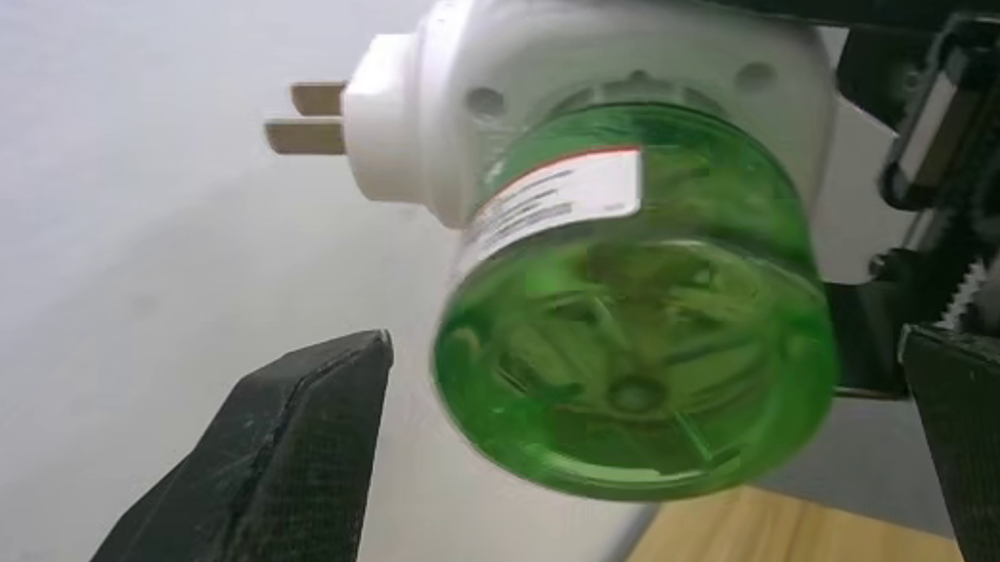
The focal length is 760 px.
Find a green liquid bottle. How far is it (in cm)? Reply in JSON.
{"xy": [635, 339], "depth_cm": 8.8}
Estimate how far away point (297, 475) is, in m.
0.070
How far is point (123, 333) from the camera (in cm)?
16.8
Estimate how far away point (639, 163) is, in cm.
8.8
